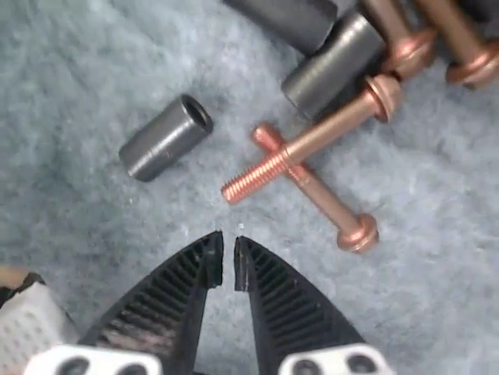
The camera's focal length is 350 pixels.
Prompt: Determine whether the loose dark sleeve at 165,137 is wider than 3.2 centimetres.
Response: No.

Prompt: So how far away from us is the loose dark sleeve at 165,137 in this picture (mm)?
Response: Roughly 133 millimetres.

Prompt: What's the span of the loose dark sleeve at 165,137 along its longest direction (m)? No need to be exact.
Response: Roughly 0.04 metres.

